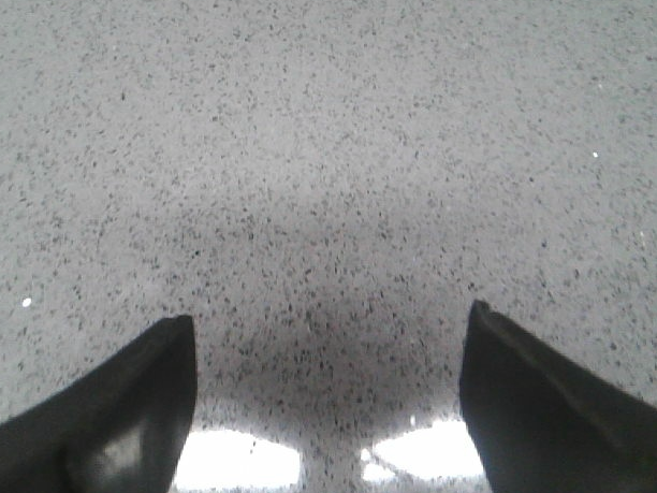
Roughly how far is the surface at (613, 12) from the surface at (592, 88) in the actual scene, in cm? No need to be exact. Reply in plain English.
The surface at (613, 12) and the surface at (592, 88) are 5cm apart.

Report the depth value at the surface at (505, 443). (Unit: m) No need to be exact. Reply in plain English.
From the lens, the surface at (505, 443) is about 0.10m away.

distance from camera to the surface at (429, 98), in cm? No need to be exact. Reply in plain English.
From the lens, the surface at (429, 98) is about 27cm away.

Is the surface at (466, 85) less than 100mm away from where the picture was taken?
no

